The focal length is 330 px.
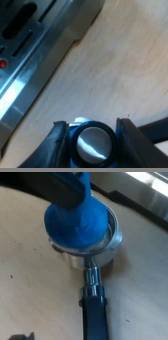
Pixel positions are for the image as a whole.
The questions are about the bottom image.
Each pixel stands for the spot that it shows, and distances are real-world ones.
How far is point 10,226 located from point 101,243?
154 mm

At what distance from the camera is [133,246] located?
35.7 centimetres

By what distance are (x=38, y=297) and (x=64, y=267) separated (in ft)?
0.140

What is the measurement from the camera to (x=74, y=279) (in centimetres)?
34.2

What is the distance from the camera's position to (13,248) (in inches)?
14.62

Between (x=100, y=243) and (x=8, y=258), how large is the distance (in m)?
0.134

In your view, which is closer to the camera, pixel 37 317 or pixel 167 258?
pixel 37 317

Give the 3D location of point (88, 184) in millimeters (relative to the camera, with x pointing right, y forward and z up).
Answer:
(4, 233, 49)

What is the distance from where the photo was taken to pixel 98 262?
296 mm

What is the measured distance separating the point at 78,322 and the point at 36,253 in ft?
0.311

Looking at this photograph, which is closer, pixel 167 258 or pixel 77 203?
pixel 77 203

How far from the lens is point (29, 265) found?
0.357 meters

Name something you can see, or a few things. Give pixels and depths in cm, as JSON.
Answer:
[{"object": "tamper", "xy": [79, 222], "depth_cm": 25.2}, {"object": "metal holder", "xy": [112, 241], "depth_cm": 28.6}]

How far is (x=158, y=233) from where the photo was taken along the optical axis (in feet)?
1.194

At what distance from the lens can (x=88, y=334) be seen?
27.6 cm

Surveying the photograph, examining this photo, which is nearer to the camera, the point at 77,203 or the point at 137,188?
the point at 77,203

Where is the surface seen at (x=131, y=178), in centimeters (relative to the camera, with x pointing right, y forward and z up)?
(4.9, 34.3, 7.9)

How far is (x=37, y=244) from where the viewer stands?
14.63 inches
